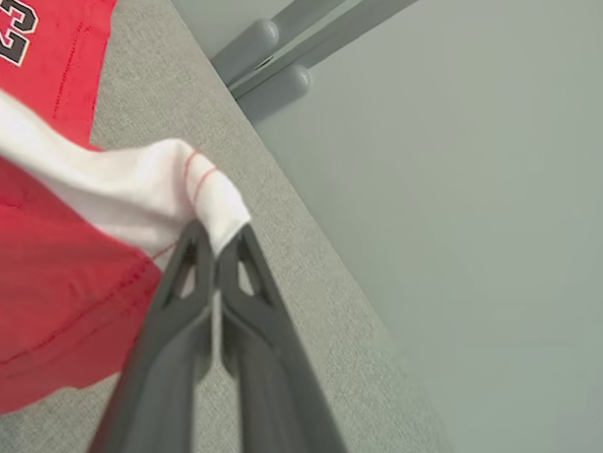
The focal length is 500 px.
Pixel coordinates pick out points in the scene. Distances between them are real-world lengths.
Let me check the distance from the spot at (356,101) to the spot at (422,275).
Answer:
10 in
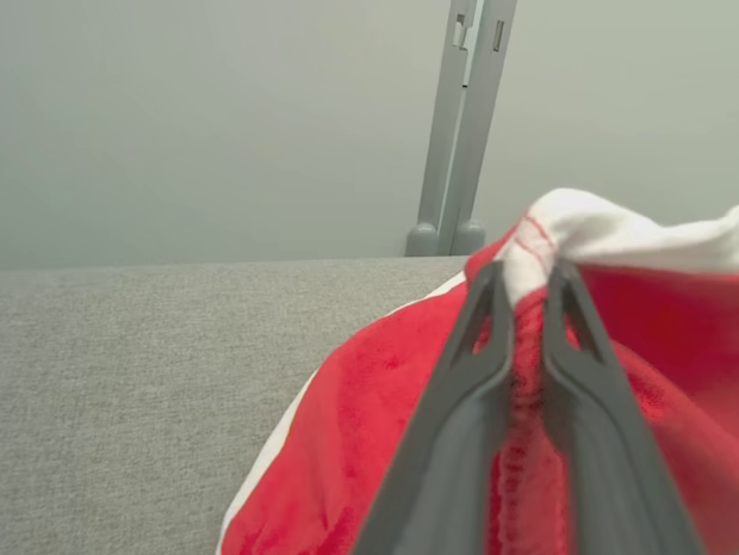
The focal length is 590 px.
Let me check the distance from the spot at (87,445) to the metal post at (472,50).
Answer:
22 in
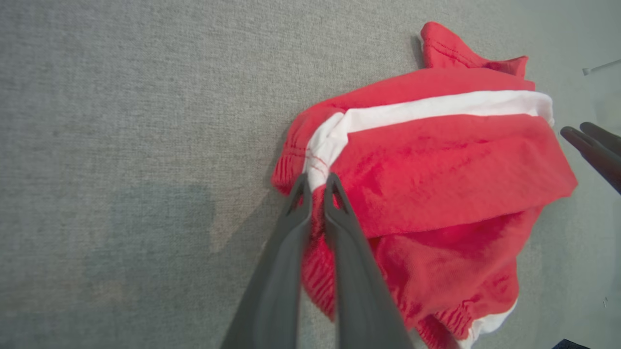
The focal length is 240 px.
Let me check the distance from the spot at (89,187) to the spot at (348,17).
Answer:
7 in
